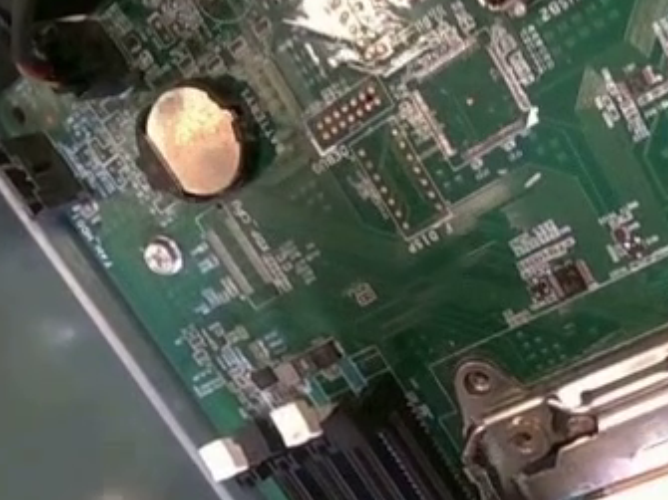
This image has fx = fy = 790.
closer one (the round coin battery located at (x=192, y=140), the cpu cover located at (x=655, y=385)) = cpu cover
the round coin battery located at (x=192, y=140) / the cpu cover located at (x=655, y=385) distance (millimeters) = 94
range pixel (x=186, y=158) to pixel (x=316, y=12) (millimeters) = 36
closest to lens, pixel (x=48, y=469) or pixel (x=587, y=104) = pixel (x=587, y=104)
